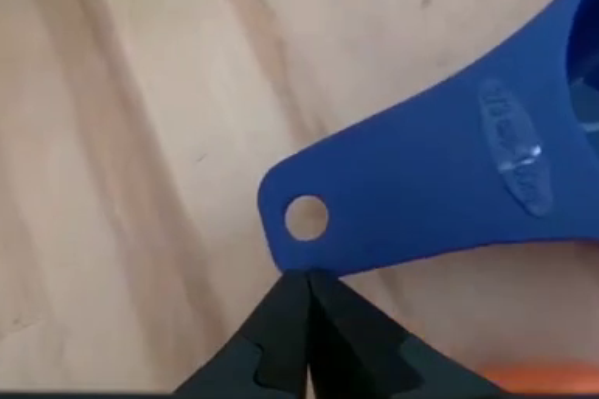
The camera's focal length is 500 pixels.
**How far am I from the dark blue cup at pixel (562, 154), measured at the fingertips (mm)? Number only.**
55

